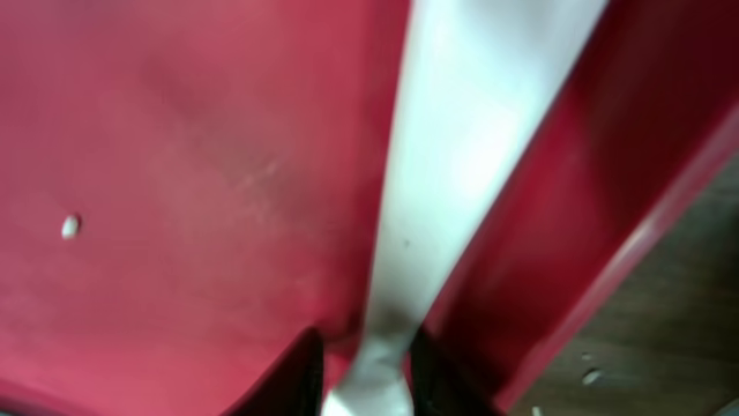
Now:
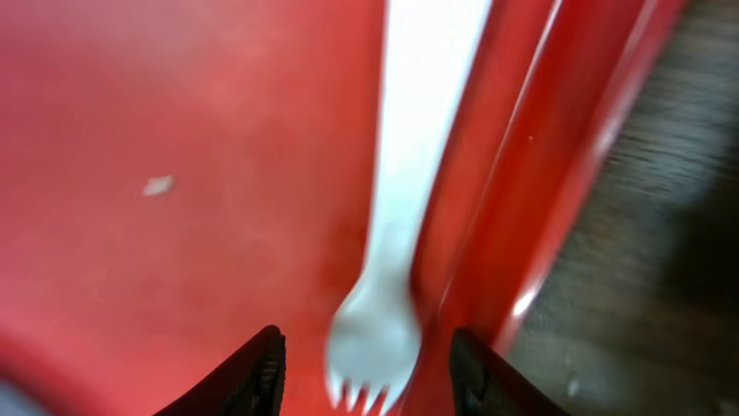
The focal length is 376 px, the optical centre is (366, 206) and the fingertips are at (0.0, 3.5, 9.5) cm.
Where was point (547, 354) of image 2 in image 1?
[567, 353]
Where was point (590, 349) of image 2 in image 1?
[615, 348]
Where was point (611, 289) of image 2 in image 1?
[652, 295]
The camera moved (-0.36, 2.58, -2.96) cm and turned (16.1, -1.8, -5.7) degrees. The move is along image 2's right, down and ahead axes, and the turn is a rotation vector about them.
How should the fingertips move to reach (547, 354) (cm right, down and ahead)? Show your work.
In image 1: (567, 353)
Lens distortion: small
Corrected for the turn = (567, 353) rotated by (-16.1, 1.8, 5.7) degrees = (597, 525)
Disparity in y = 525 − 354 = 171 px
Pixels from centre = 525 − 206 = 319 px
Depth = (focal length × move down − pixels from centre × move ahead) / disparity = (376 × 2.58 − 319 × (-2.96)) / 171 = (970.08 − (-944.24)) / 171 = 1914.32 / 171 = 11.2 cm
Right of the camera = (x − centre x) × depth / focal length = (547 − 366) × 11.2 / 376 = 5.4 cm
Down from the camera = (y − centre y) × depth / focal length = (354 − 206) × 11.2 / 376 = 4.4 cm
Offset = (right, down, depth) − fingertips = (5.4, 4.4, 11.2) − (0.0, 3.5, 9.5) = (5.4, 0.9, 1.7) cm
Between the fingers? no
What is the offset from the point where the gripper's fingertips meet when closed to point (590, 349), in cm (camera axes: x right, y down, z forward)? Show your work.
In image 1: (615, 348)
Lens distortion: small
Corrected for the turn = (615, 348) rotated by (-16.1, 1.8, 5.7) degrees = (656, 525)
Disparity in y = 525 − 349 = 176 px
Pixels from centre = 525 − 206 = 319 px
Depth = (focal length × move down − pixels from centre × move ahead) / disparity = (376 × 2.58 − 319 × (-2.96)) / 176 = (970.08 − (-944.24)) / 176 = 1914.32 / 176 = 10.9 cm
Right of the camera = (x − centre x) × depth / focal length = (590 − 366) × 10.9 / 376 = 6.5 cm
Down from the camera = (y − centre y) × depth / focal length = (349 − 206) × 10.9 / 376 = 4.1 cm
Offset = (right, down, depth) − fingertips = (6.5, 4.1, 10.9) − (0.0, 3.5, 9.5) = (6.5, 0.6, 1.4) cm
Between the fingers? no
